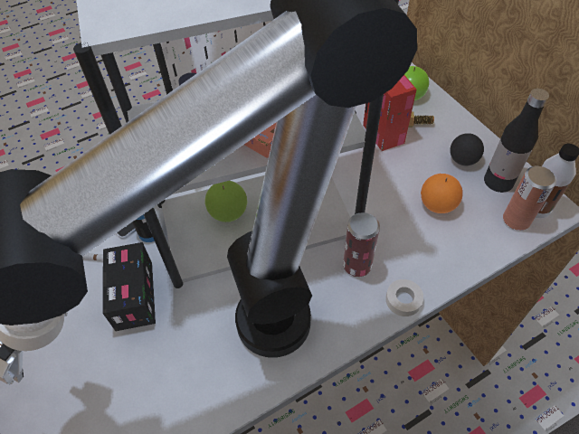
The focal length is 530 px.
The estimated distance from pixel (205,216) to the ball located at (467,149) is 53.8 cm.
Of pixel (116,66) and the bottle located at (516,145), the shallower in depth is pixel (116,66).
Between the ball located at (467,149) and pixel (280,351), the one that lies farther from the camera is the ball located at (467,149).
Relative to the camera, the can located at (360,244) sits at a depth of 86.8 cm.
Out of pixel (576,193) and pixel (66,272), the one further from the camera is pixel (576,193).
